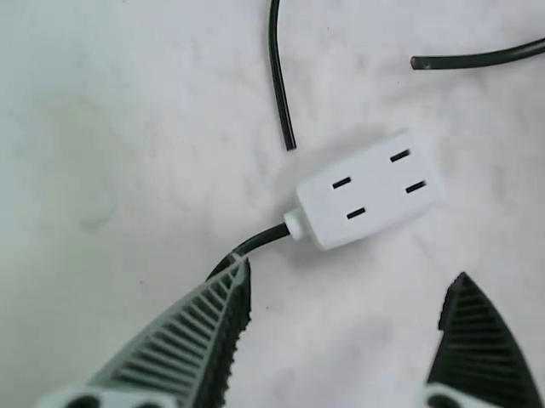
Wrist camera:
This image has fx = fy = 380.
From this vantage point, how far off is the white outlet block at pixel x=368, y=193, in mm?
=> That's 132 millimetres.
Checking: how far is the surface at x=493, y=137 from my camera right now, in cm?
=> It's about 14.2 centimetres away.
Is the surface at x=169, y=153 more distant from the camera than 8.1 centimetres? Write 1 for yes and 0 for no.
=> 1
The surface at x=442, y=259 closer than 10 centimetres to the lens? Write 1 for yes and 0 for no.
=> 0
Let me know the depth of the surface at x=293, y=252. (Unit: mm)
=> Roughly 153 millimetres from the viewpoint.
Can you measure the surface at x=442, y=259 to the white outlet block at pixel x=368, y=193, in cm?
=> 4.1 centimetres or so.
